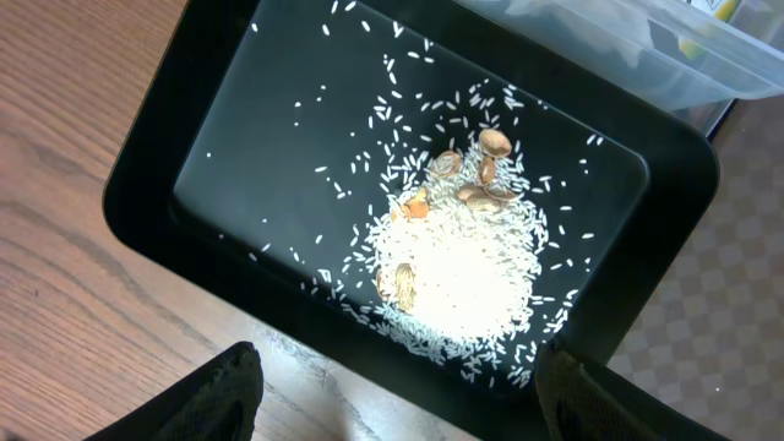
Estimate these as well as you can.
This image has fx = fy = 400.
Prompt: Does the black tray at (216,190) lie on the left-hand or right-hand side of the gripper?
(A) right
(B) left
Response: B

Prompt: How far forward must the end effector still travel before its fingertips come level with the black tray?
(A) 31.5cm
(B) 63.5cm
(C) 15.7cm
(D) 7.8cm
Response: C

